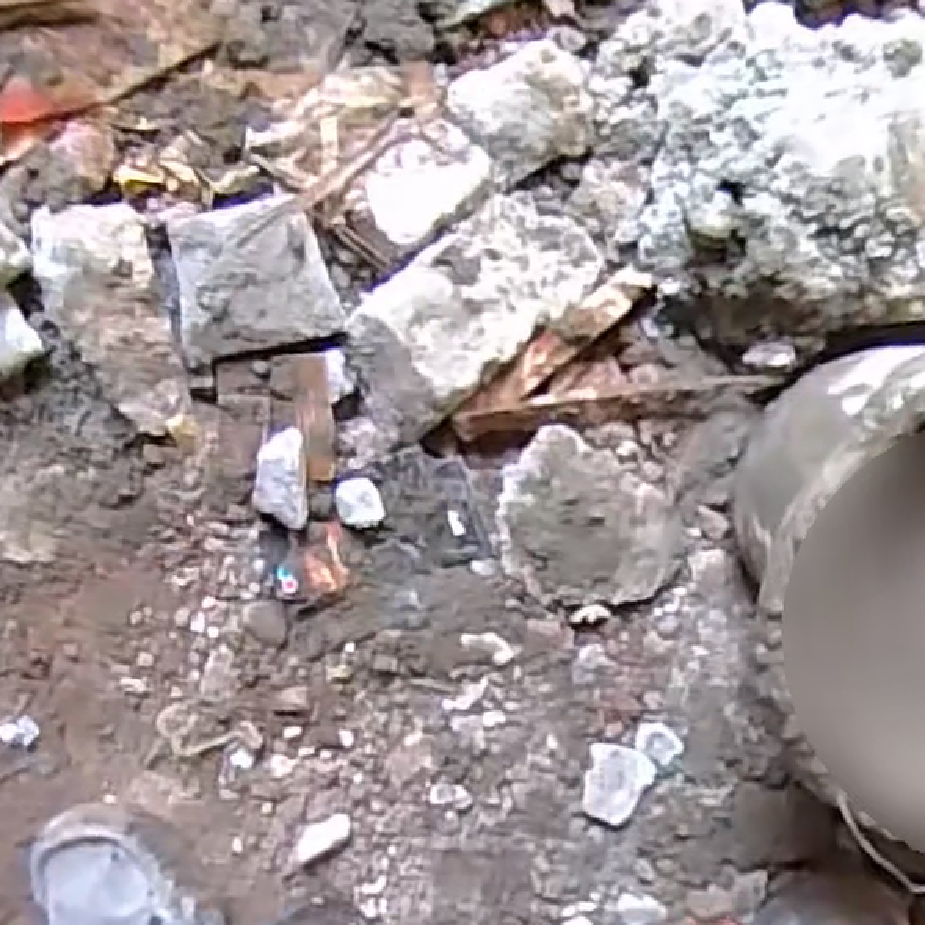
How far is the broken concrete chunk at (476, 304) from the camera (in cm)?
60.6
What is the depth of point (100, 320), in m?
0.557
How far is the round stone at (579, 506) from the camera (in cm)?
63.0
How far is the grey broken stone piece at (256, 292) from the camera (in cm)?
58.8
